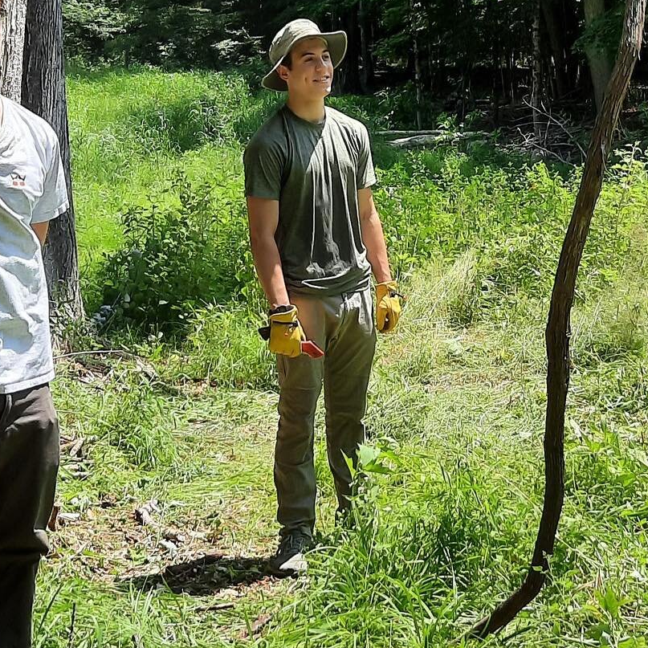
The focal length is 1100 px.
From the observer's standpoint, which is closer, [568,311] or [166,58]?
[568,311]

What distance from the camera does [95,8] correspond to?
101ft

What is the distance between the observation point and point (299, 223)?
4372 millimetres

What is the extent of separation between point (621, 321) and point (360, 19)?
23926mm

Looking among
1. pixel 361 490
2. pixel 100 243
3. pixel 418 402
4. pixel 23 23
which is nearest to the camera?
pixel 361 490

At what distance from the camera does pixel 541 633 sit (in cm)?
366

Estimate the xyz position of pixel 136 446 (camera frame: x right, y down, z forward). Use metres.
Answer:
(-0.99, 0.64, 5.81)

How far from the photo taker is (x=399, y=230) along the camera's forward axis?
32.1 feet

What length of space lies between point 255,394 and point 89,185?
7.00m

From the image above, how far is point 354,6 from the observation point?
30.5 metres

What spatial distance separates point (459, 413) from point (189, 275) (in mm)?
2901

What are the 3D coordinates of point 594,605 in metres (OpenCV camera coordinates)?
(0.87, 0.90, 3.61)

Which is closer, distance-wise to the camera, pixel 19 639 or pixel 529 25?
pixel 19 639

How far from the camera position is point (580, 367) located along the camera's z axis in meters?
6.96

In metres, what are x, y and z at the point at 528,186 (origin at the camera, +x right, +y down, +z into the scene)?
(2.28, -1.54, 12.37)

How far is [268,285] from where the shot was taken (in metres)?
4.22

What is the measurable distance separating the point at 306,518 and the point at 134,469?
4.59ft

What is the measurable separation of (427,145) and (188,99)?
5066mm

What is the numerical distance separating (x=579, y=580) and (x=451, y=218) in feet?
20.0

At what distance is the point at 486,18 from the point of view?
76.8ft

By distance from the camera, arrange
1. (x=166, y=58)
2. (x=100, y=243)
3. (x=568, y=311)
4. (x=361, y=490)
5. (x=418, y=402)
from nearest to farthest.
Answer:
(x=568, y=311)
(x=361, y=490)
(x=418, y=402)
(x=100, y=243)
(x=166, y=58)

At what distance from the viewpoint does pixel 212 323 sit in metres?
7.68

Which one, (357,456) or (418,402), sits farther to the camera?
(418,402)
